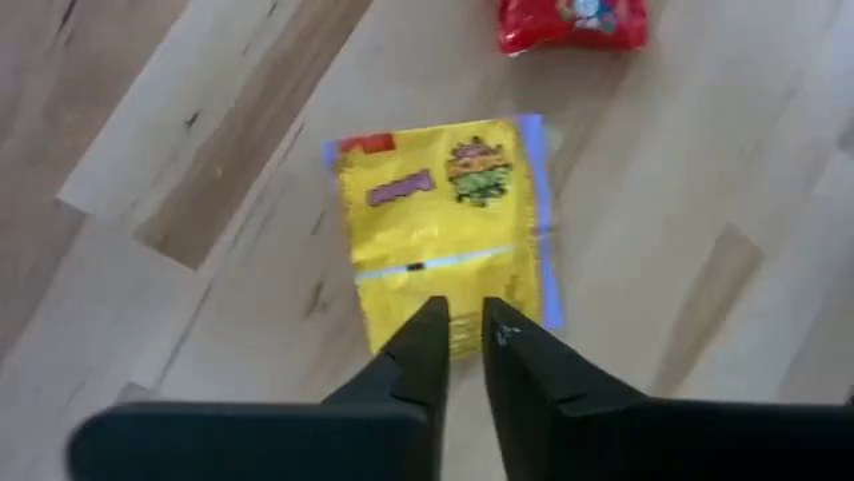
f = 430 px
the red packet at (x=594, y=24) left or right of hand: right
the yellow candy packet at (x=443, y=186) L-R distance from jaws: left by 6 mm
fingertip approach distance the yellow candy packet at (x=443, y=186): 51 mm
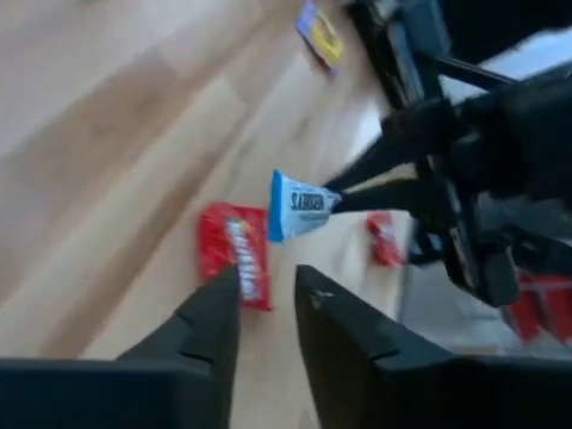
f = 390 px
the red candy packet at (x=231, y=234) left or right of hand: left
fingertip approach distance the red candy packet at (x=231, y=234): 145 mm
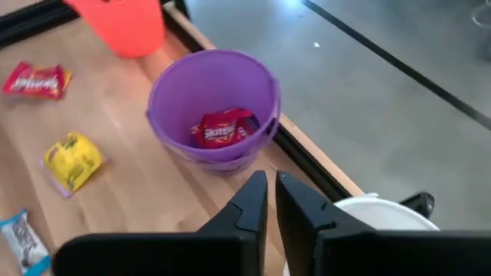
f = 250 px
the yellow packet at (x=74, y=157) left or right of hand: left
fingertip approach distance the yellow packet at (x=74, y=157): 226 mm
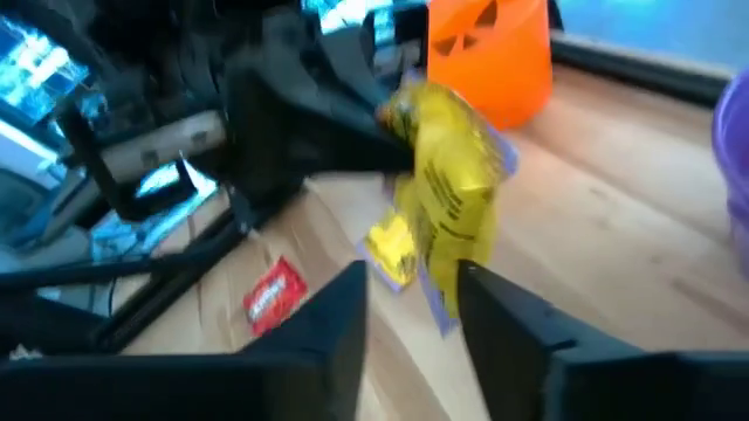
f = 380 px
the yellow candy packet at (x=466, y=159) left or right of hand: right
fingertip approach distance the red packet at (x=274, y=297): 278 mm
